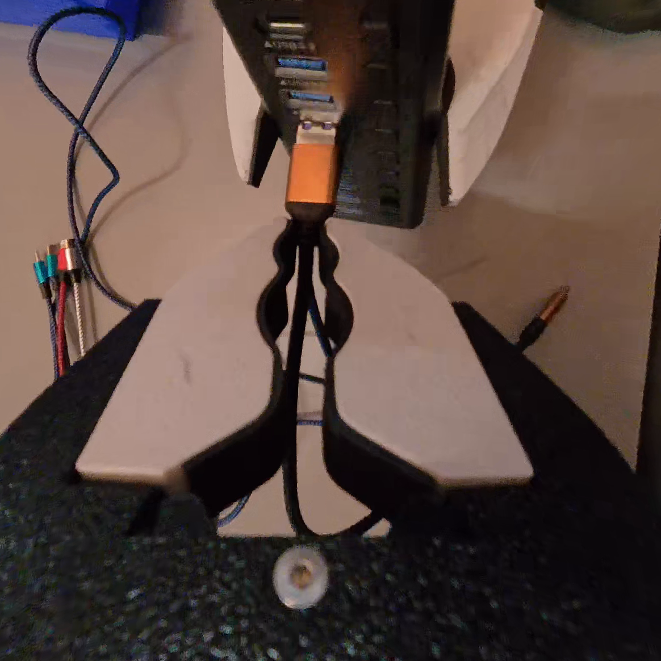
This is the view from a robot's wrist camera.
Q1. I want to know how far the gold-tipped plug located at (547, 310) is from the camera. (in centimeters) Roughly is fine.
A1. roughly 24 centimeters

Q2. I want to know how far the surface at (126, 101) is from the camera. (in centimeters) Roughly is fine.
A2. roughly 26 centimeters

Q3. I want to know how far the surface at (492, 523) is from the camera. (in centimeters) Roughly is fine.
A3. roughly 6 centimeters

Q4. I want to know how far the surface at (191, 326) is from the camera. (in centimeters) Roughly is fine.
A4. roughly 9 centimeters

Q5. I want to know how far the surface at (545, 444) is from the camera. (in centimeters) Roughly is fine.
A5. roughly 7 centimeters

